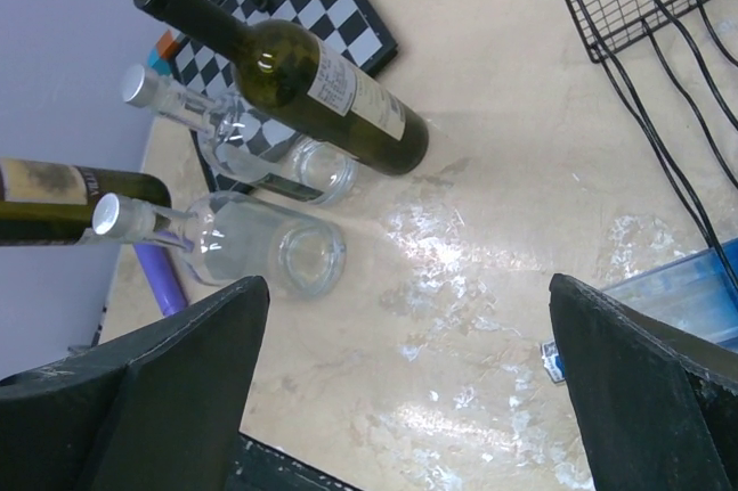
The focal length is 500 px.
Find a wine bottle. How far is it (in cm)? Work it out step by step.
Pixel: (301, 83)
Edges: (253, 105), (306, 31)
Size in the image = sqrt((306 - 253)^2 + (105 - 31)^2) = 91 px
Real size ≈ 6.8 cm
Distance = focal length * real size / size in the image = 500 * 6.8 / 91 = 37.4 cm
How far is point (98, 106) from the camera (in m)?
0.781
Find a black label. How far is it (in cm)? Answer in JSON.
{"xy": [274, 182], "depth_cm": 48.6}
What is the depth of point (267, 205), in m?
0.480
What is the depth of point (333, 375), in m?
0.525
